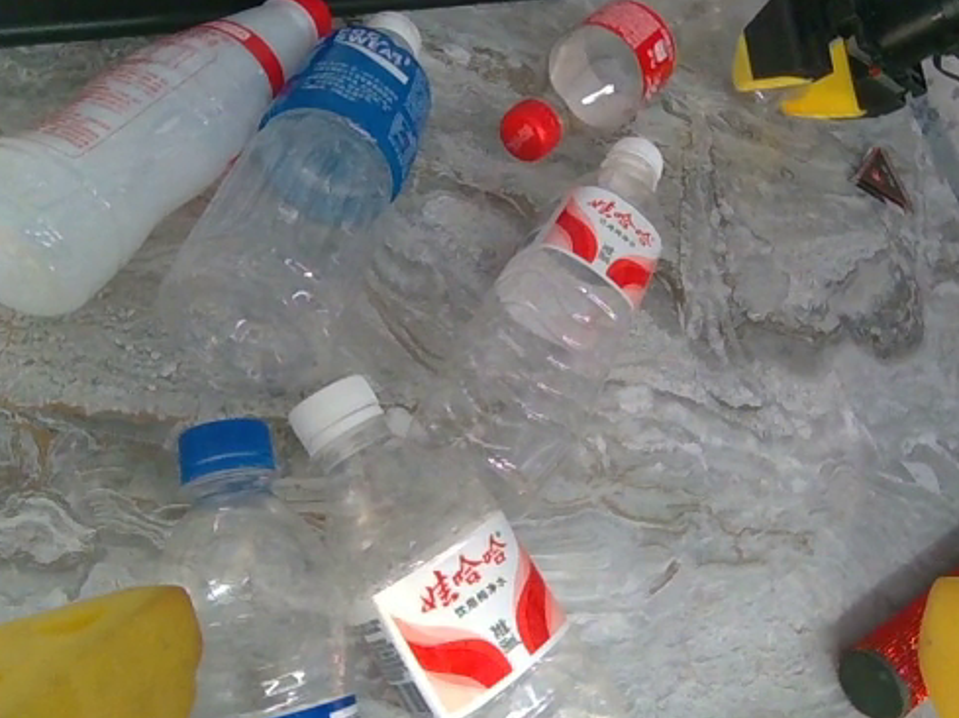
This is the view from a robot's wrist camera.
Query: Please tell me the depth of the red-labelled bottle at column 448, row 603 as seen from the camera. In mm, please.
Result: From the viewpoint of this photo, the red-labelled bottle at column 448, row 603 is 254mm away.
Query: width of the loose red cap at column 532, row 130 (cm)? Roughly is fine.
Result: Measured across, the loose red cap at column 532, row 130 comes to 3cm.
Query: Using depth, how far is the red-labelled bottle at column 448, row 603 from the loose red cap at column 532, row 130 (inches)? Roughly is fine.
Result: distance from the red-labelled bottle at column 448, row 603 to the loose red cap at column 532, row 130 is roughly 10in
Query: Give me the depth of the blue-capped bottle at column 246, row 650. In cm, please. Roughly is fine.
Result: Relative to the camera, the blue-capped bottle at column 246, row 650 sits at a depth of 24cm.
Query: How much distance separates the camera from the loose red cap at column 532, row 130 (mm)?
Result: Along the camera's viewing axis, the loose red cap at column 532, row 130 is 396mm out.
